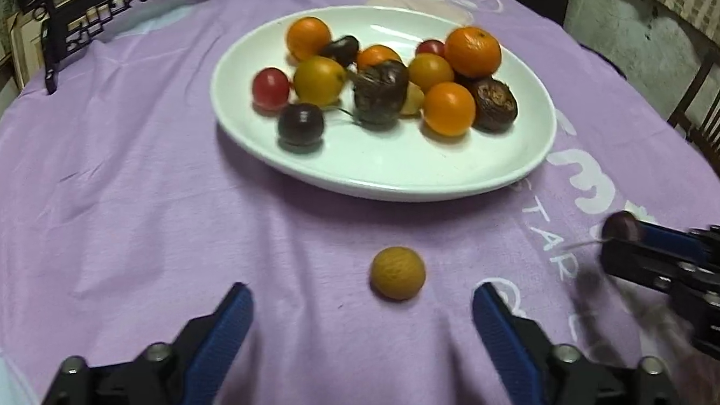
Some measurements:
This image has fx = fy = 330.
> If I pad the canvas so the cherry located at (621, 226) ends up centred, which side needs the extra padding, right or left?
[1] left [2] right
[2] right
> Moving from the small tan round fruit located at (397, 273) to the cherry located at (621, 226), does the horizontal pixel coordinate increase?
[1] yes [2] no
[1] yes
